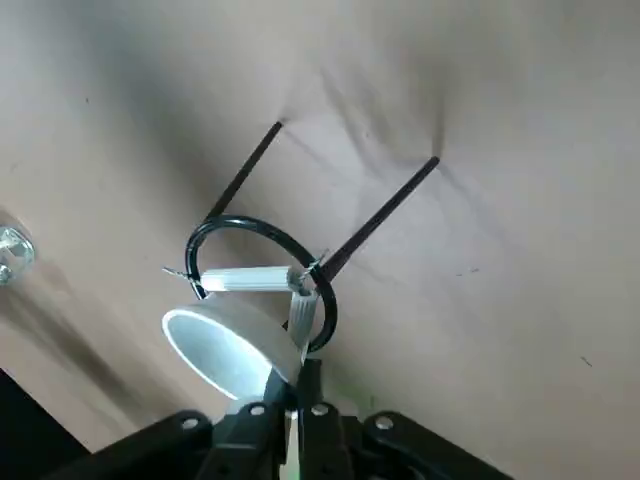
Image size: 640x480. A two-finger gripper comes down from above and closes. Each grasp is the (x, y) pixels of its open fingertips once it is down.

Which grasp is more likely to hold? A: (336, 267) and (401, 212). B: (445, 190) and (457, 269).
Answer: A

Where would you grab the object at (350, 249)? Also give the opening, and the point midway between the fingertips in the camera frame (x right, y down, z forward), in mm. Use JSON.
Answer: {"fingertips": [[366, 203], [384, 258]], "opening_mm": 32, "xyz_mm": [27, -5, 193]}

